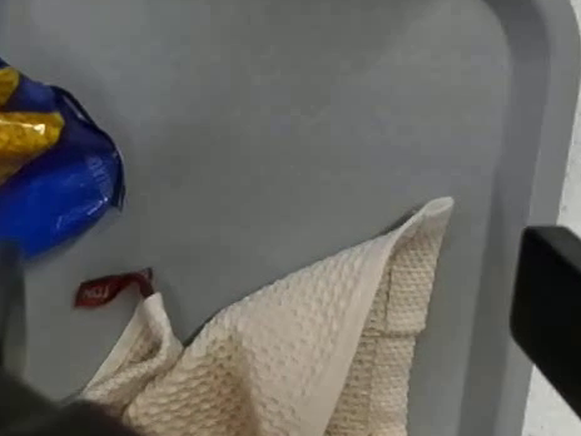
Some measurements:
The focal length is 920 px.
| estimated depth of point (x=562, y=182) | 38.9 cm |
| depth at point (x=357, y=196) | 37.5 cm |
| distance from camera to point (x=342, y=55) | 35.5 cm |
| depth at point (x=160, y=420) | 36.8 cm |
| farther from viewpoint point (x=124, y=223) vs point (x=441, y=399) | point (x=441, y=399) |
